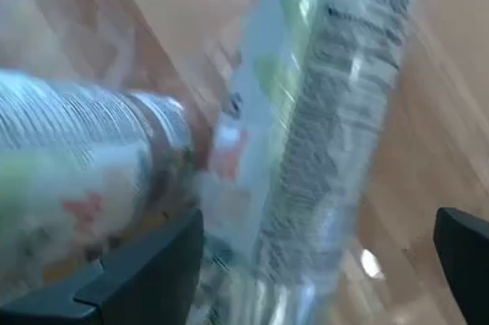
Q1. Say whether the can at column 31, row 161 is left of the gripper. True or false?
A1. True.

